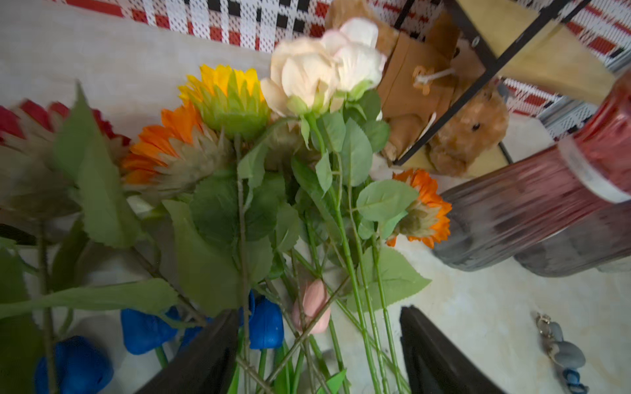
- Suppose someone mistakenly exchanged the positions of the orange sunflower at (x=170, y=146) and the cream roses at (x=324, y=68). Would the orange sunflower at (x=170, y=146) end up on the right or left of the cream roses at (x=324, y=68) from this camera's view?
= right
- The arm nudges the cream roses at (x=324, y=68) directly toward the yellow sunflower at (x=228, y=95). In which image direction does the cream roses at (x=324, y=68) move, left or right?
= left
